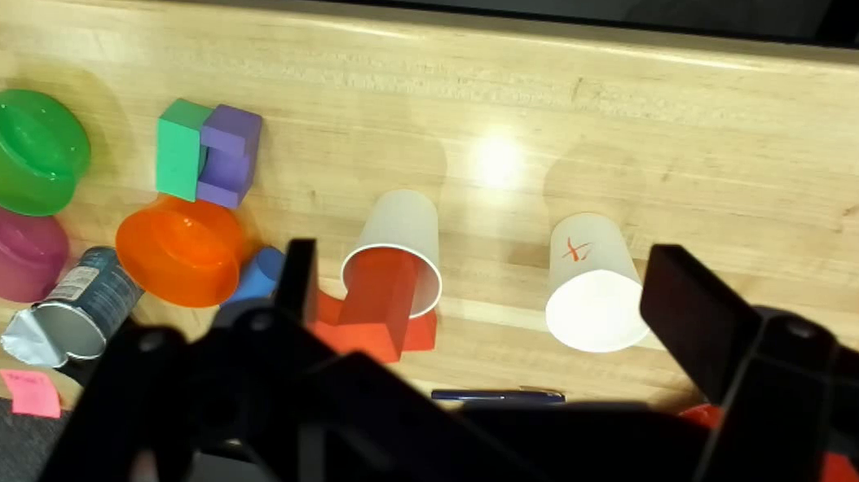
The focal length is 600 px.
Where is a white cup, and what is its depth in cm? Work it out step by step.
Pixel: (595, 322)
Edges: (579, 213), (601, 351)
Apparent span = sqrt((601 - 579)**2 + (351 - 213)**2) = 140 px
Actual span ~ 11.1 cm
Distance = focal length * actual span / apparent span = 600 * 11.1 / 140 = 47.6 cm
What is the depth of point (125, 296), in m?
0.604
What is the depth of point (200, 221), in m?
0.524
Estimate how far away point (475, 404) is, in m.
0.644
